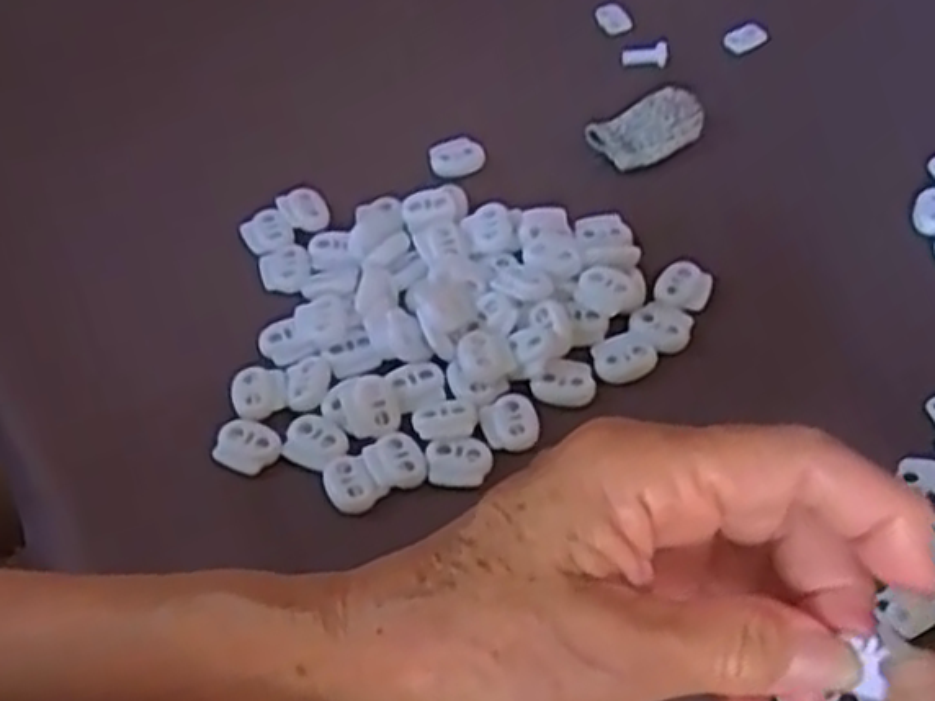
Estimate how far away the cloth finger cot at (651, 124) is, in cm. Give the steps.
Endpoints: (594, 151), (699, 99)
Physical size ~ 4.9 cm
Apparent size = sqrt((699 - 594)**2 + (151 - 99)**2) = 117 px
Focal length ~ 1070 px
Distance from the camera = focal length * physical size / apparent size = 1070 * 4.9 / 117 = 44.8 cm
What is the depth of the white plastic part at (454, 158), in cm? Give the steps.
Endpoints: (428, 157), (486, 157)
Physical size ~ 2.4 cm
Apparent size = 486 - 428 = 58 px
Distance from the camera = focal length * physical size / apparent size = 1070 * 2.4 / 58 = 44.3 cm
